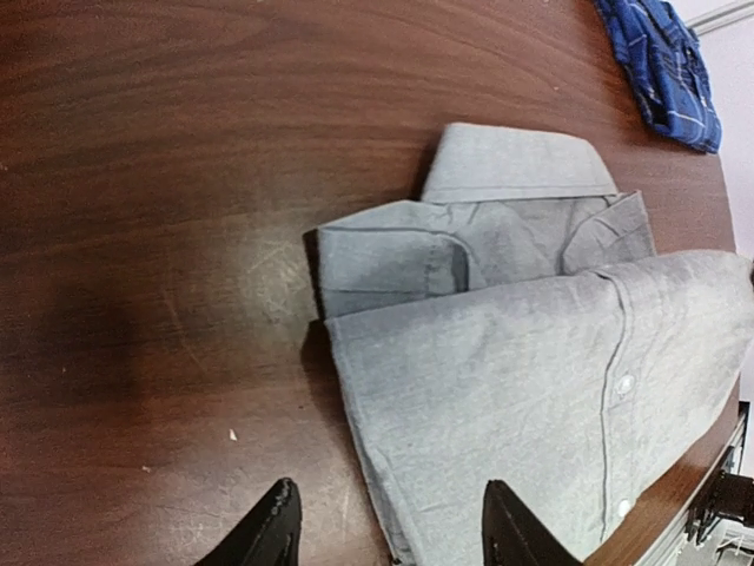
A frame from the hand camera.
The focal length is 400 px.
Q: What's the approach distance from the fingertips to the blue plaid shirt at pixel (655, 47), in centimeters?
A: For the fingertips to be even with the blue plaid shirt at pixel (655, 47), the arm must advance 29.6 cm.
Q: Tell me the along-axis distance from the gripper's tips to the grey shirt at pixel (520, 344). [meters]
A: Moving straight along its axis, the tool tip reaches the level of the grey shirt at pixel (520, 344) after 0.066 m.
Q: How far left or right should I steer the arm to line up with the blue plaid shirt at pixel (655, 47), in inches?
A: The lateral offset of the blue plaid shirt at pixel (655, 47) from the gripper fingertips is 10.4 in right.
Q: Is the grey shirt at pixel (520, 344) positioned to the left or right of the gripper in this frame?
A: With respect to the fingers, the grey shirt at pixel (520, 344) is located on the right.
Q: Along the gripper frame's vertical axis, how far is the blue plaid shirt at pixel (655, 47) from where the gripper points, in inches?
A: The TCP, moving up or down in the tool frame to center on the blue plaid shirt at pixel (655, 47), needs to go 7.7 in up.
